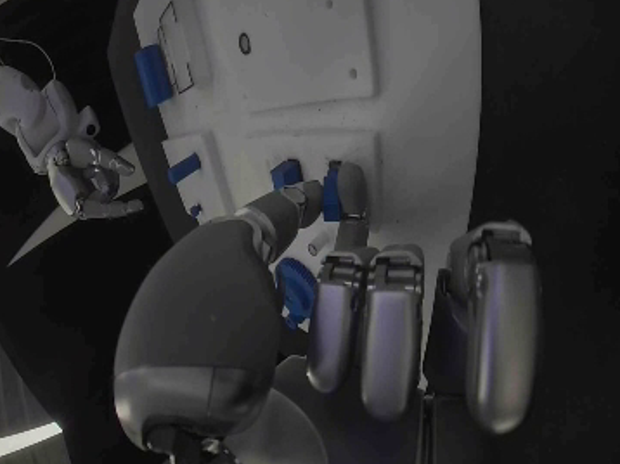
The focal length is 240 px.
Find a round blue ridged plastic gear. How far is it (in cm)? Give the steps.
Location: (295, 279)
Opposite edges: (290, 259), (305, 319)
Span in the image = √((305 - 290)² + (319 - 259)²) = 62 px
Actual span ≈ 5.9 cm
Distance = focal length · actual span / span in the image = 240 · 5.9 / 62 = 22.8 cm
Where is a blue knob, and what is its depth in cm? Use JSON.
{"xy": [187, 167], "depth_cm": 24.4}
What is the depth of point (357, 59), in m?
0.10
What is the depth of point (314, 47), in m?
0.11
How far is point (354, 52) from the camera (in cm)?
10.2
